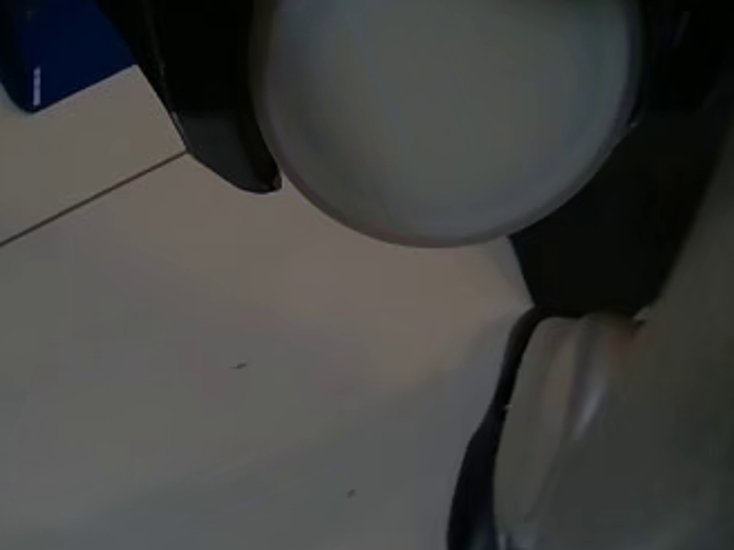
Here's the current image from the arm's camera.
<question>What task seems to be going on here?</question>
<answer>Possibly handling an object; it's unclear</answer>
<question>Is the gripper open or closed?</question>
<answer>Not clear from this view</answer>
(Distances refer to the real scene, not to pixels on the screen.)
<question>Kindly provide the distance between the spot at pixel x=312, y=184 and the spot at pixel x=529, y=141. Round it.</question>
<answer>1 inch.</answer>
<question>What's the camera depth reading for the spot at pixel x=598, y=63? Round it.</question>
<answer>3 inches.</answer>
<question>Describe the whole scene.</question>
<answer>The view is dim and looks onto a pale surface with a thin dark line and a couple of small dark marks. A large pale round shape with dark parts on either side fills the top, and a grey shape with a dark edge is at the lower right. Part of something blue shows in the top left corner.</answer>
<question>Range to the spot at pixel x=439, y=41? Round it.</question>
<answer>3 inches.</answer>
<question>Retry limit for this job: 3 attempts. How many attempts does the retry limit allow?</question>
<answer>3 attempts</answer>
